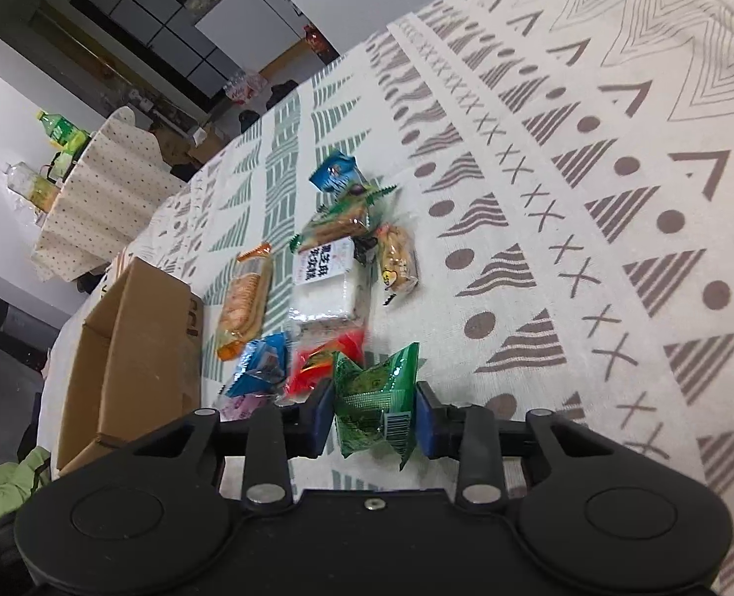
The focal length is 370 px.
How far off is the point at (442, 80) from whoever took this picture? I'd say 12.2 inches.
Estimate the extra distance from the camera to the point at (221, 121) compared with the point at (251, 45). 13.3 inches more distance.
Is the point at (147, 287) in excess of 6.3 inches from the lens? True or false? true
How much extra depth does the point at (496, 95) have over the point at (473, 473)? The point at (496, 95) sits 7.6 inches further back.
Let me check the distance from the point at (412, 249) to the point at (496, 95). 6.2 inches
